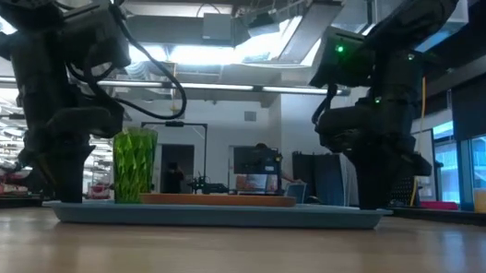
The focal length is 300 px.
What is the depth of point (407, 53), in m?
0.36
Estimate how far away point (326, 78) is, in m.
0.39
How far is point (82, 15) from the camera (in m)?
0.34
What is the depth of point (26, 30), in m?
0.34
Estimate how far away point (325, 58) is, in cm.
37.0
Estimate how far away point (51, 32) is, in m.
0.34
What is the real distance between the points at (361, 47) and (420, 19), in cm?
7.0
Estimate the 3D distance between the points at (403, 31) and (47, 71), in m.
0.42
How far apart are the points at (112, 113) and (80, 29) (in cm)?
10.6
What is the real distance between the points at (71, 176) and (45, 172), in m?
0.03
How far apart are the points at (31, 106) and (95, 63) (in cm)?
8.4
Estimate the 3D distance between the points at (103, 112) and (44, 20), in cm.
14.7
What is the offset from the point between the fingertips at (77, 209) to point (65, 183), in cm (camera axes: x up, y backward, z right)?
3.1, 1.4, -0.7
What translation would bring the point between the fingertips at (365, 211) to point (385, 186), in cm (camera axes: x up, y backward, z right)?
3.1, 0.7, 2.0
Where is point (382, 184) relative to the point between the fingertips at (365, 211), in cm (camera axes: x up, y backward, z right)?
3.3, 1.5, 1.1
